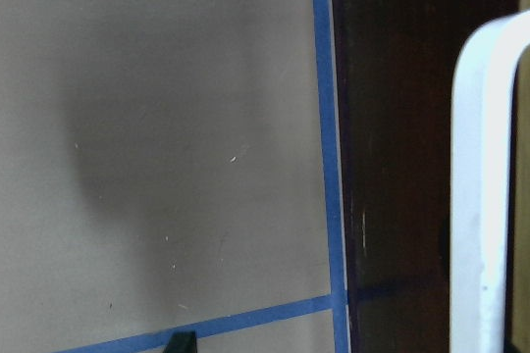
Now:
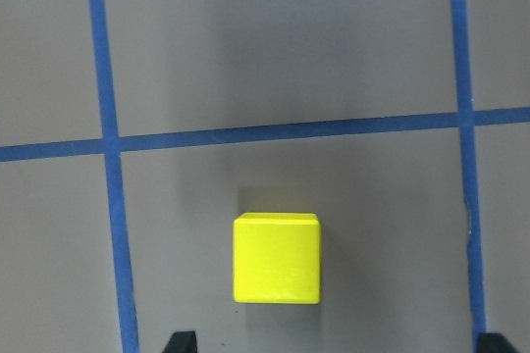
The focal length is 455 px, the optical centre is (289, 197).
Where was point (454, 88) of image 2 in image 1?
out of view
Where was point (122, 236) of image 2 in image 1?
out of view
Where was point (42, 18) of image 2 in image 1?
out of view
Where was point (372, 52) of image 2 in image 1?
out of view
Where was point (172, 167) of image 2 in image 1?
out of view
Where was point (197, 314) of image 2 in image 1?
out of view
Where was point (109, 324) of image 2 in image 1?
out of view
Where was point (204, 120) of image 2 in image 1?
out of view
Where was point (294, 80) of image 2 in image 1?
out of view
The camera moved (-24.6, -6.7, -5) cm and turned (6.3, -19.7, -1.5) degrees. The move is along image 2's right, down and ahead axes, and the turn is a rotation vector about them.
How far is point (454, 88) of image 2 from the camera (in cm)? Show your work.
In image 1: out of view, so can't triangulate
Depth: about 29.8 cm
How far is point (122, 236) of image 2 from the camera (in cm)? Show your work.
In image 1: out of view, so can't triangulate
Depth: about 30.4 cm
